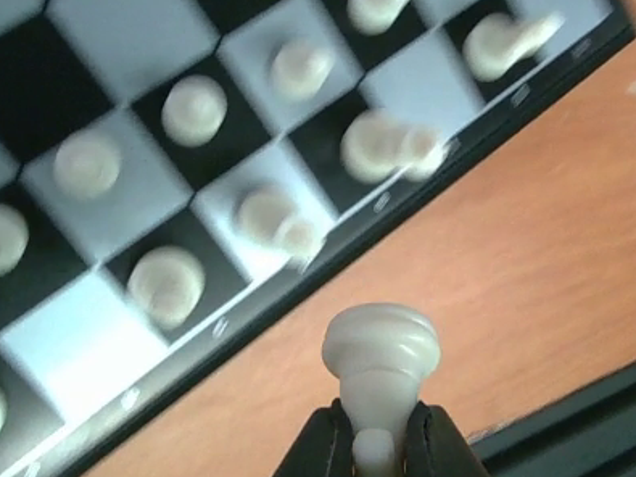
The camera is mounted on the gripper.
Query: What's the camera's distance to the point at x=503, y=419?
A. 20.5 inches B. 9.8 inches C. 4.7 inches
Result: B
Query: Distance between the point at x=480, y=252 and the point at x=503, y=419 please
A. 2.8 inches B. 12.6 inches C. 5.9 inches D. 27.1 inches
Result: A
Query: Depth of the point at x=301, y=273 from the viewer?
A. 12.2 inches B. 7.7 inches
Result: B
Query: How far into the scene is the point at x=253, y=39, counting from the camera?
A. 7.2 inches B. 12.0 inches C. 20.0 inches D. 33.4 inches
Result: A
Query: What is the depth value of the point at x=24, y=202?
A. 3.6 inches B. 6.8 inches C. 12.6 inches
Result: B
